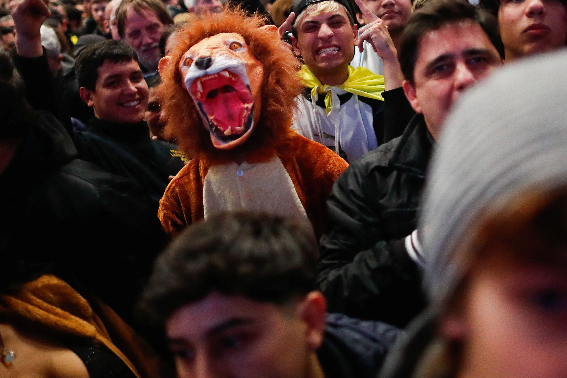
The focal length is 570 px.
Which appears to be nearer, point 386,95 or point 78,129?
point 386,95

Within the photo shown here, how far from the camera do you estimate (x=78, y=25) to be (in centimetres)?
736

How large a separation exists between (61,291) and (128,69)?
46.7 inches

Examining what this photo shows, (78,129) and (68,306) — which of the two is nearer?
(68,306)

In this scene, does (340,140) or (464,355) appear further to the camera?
(340,140)

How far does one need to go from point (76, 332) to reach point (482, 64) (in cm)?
137

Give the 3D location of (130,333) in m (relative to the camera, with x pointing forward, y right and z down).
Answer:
(1.90, -0.48, 0.46)

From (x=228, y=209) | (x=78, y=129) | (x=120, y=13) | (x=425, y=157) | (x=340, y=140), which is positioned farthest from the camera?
(x=120, y=13)

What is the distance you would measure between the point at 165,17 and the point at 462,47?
8.60 feet

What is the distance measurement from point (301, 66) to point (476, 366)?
6.26 ft

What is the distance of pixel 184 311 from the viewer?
102 centimetres

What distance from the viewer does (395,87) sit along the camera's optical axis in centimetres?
217

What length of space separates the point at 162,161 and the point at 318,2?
1.03 meters

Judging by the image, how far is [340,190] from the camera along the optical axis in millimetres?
1753

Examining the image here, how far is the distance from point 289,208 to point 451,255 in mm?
1392

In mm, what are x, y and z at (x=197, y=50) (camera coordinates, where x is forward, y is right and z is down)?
(1950, -294, -476)

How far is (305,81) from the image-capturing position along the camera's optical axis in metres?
2.60

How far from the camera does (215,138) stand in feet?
6.26

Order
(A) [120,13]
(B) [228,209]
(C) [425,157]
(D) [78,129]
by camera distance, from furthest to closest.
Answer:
1. (A) [120,13]
2. (D) [78,129]
3. (B) [228,209]
4. (C) [425,157]

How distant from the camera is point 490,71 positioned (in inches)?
61.5

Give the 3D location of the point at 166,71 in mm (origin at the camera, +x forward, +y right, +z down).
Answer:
(2060, -417, -423)

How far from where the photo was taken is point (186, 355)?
1.03m

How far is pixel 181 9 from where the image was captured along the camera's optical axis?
5.77m
